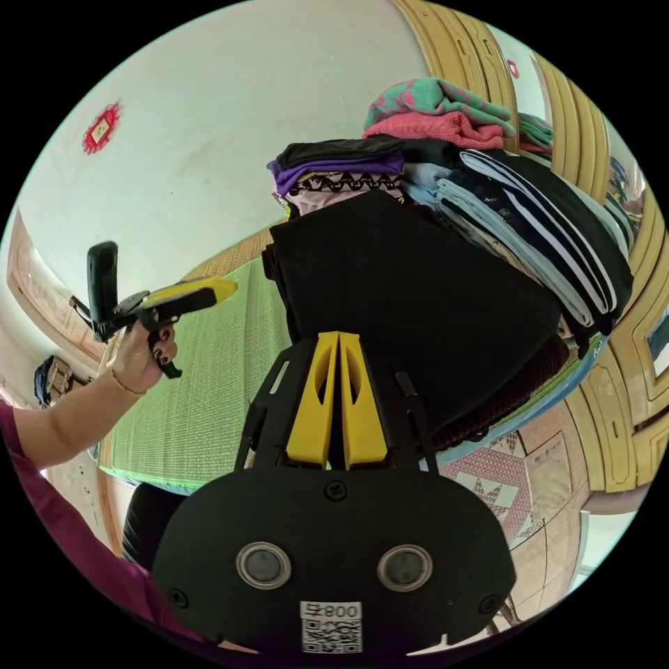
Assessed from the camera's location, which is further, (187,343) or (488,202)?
(187,343)

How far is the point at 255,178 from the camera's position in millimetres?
744

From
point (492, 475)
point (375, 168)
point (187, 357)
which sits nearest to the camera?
point (492, 475)

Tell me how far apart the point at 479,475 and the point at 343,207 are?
1.921ft

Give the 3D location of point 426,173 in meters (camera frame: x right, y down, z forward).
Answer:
(0.255, -0.481, 0.407)

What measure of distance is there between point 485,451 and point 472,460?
0.032 metres

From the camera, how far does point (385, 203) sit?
1.012 feet

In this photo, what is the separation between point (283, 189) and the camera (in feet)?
1.323

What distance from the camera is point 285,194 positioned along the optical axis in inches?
16.29

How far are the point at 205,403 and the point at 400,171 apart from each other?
2.761 feet

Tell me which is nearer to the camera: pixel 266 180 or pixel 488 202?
pixel 488 202

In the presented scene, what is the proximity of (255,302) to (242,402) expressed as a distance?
33.8 cm

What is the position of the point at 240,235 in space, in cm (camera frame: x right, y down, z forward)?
(-58.4, -62.7, 98.1)

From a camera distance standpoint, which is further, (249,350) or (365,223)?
(249,350)

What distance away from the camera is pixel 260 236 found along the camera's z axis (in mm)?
911

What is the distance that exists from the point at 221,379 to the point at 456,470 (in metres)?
0.612

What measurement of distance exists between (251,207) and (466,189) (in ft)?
3.407

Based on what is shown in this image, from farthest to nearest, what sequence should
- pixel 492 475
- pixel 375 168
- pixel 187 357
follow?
1. pixel 187 357
2. pixel 375 168
3. pixel 492 475

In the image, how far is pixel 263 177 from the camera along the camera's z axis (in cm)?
75.5

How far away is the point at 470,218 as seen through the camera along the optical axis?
33.0 centimetres

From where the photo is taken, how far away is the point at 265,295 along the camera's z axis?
0.614 meters

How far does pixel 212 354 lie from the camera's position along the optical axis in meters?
0.555

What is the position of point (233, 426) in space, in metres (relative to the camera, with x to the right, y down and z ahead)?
(-0.250, 0.201, 0.400)
